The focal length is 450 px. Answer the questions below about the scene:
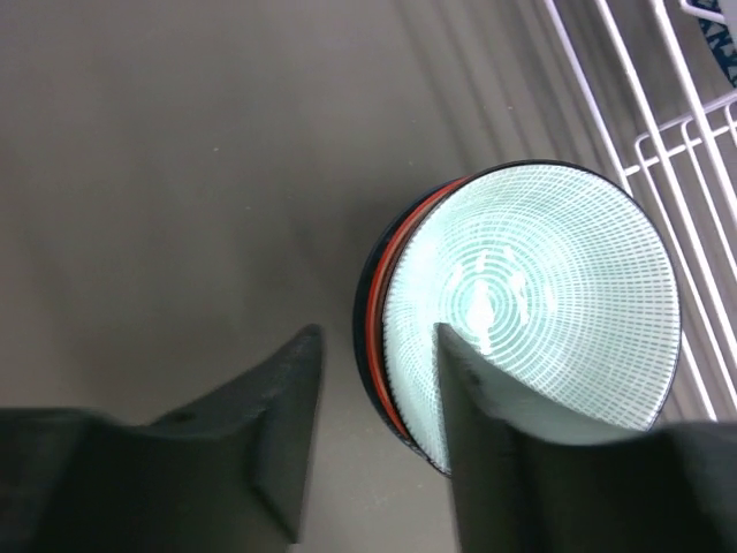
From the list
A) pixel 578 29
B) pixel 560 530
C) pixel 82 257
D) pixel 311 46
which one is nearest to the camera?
pixel 560 530

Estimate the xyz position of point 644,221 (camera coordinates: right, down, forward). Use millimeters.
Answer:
(93, -19, 154)

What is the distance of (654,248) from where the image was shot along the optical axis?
0.156m

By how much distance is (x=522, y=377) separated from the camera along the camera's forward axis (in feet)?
0.594

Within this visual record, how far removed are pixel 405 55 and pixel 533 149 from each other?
0.273 ft

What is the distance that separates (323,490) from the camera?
0.217 metres

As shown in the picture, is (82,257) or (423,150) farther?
(423,150)

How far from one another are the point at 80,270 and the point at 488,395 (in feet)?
0.632

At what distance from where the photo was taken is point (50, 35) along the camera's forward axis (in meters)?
0.200

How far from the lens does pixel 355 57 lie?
0.224m

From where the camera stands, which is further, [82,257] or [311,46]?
[311,46]

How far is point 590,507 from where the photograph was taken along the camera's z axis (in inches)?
1.87

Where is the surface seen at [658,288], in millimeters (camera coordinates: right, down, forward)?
(102, 4, 160)

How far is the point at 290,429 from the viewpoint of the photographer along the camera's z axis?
10.1cm

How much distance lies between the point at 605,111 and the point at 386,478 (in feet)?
0.739

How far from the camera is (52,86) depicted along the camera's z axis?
0.654 ft

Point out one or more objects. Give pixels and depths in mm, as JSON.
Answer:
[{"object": "pale green bowl", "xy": [541, 300], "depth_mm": 181}]

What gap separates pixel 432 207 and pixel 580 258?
7.1cm
